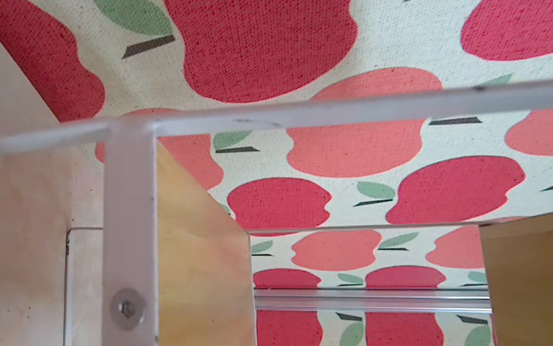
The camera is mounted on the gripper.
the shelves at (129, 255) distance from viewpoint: 9 cm
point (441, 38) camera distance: 38 cm
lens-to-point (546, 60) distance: 43 cm
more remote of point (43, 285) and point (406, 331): Point (406, 331)
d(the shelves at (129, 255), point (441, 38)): 35 cm
